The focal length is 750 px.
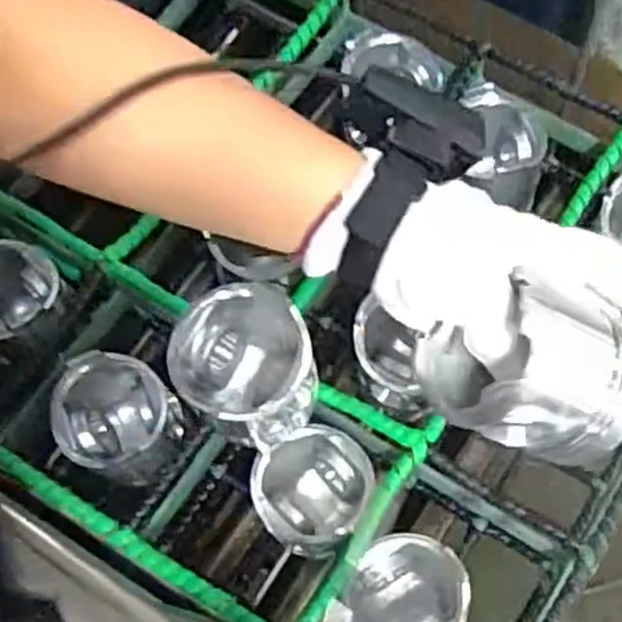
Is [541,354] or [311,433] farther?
[311,433]

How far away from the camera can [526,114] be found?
0.620 meters

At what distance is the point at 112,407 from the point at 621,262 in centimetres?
38.0

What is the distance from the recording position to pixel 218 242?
57.4 centimetres

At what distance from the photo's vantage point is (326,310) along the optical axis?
2.069ft

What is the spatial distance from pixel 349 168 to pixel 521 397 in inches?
5.30

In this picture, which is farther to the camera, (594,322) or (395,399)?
(395,399)

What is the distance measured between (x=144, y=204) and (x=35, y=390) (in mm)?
273

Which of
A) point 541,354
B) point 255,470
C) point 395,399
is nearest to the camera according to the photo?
point 541,354

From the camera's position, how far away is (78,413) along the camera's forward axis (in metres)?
0.544

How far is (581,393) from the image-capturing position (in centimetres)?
35.8

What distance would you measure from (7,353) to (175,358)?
20.3 cm

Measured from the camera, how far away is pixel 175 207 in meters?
0.382

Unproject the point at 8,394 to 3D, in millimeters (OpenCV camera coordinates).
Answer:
(-230, 68, 589)

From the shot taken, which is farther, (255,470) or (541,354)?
(255,470)

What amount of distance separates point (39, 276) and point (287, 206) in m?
0.298

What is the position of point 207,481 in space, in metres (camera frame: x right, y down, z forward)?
(-0.082, 0.137, 0.584)

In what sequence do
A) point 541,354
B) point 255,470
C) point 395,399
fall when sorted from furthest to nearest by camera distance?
1. point 395,399
2. point 255,470
3. point 541,354

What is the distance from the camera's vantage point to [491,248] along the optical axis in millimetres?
373

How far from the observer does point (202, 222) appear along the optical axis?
1.274ft

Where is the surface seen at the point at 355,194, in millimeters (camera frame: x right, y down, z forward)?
(22, -51, 367)

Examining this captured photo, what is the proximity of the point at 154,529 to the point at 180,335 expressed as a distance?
15.4 centimetres

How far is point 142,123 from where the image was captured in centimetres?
34.8
